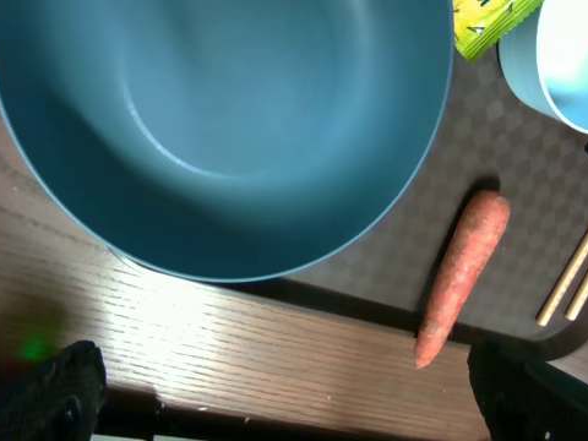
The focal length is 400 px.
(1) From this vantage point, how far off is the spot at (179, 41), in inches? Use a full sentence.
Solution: Relative to the camera, the spot at (179, 41) sits at a depth of 7.8 in.
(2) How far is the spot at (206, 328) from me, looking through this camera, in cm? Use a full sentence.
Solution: Measured from the camera, the spot at (206, 328) is 27.4 cm away.
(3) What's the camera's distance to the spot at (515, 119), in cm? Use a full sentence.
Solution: The distance from the camera to the spot at (515, 119) is 27.1 cm.
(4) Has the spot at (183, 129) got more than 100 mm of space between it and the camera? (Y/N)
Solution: Y
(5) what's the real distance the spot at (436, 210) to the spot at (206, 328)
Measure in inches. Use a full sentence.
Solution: A string stretched from the spot at (436, 210) to the spot at (206, 328) would measure 7.1 in.
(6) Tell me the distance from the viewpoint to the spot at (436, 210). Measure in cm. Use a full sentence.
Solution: The spot at (436, 210) is at a depth of 28.0 cm.
